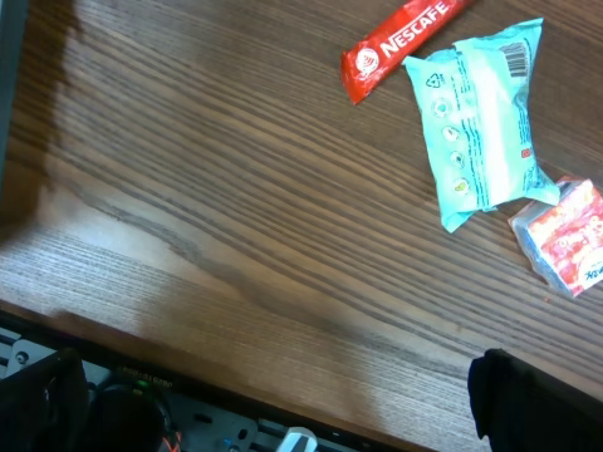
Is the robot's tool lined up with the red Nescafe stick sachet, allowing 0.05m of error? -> no
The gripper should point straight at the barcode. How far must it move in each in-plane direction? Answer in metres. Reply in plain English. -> 0.140m right and 0.058m up to line up with the barcode.
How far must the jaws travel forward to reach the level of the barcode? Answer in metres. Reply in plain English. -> About 0.194m along the axis.
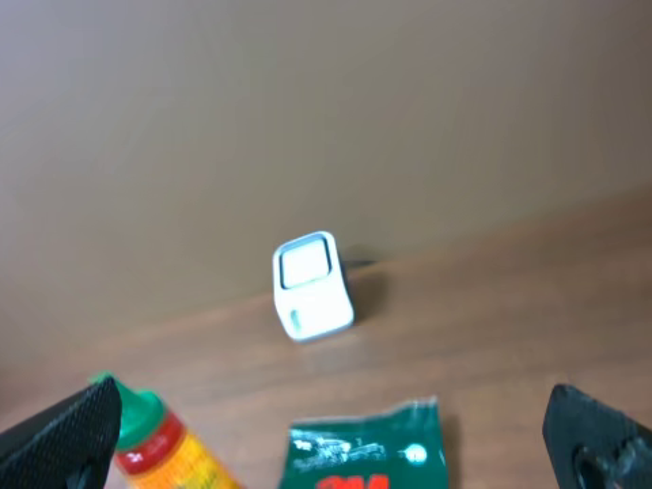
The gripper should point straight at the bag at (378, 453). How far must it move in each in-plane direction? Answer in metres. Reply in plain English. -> 0.035m right and 0.225m down to line up with the bag.
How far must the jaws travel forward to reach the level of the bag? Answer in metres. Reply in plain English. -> About 0.176m along the axis.
